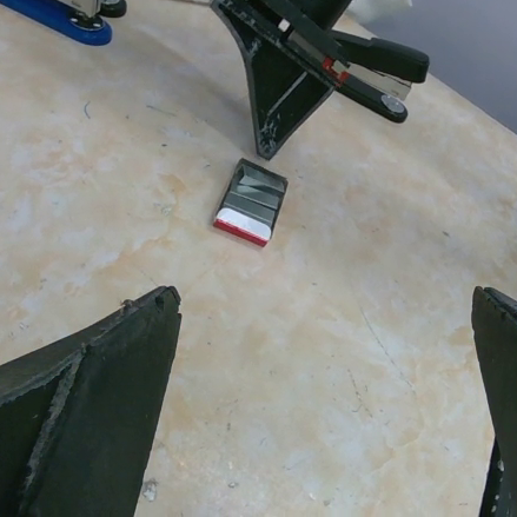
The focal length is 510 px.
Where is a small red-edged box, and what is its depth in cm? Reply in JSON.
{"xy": [258, 187], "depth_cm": 37.4}
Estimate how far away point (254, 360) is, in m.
0.296
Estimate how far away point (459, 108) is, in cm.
64.0
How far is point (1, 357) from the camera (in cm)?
23.9
